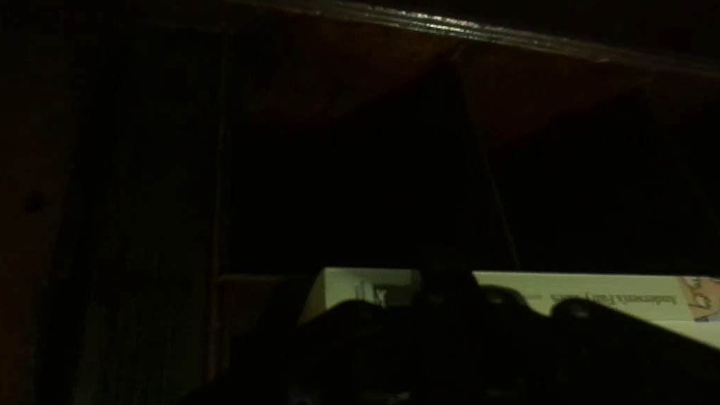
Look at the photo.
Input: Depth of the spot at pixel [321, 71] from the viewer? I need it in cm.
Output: 28.3 cm
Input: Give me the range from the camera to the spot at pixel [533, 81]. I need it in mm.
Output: 317 mm
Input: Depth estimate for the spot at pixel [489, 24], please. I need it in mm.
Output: 276 mm
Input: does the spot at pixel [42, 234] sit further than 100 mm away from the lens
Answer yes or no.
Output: yes
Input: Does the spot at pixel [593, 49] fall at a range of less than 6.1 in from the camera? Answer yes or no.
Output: no
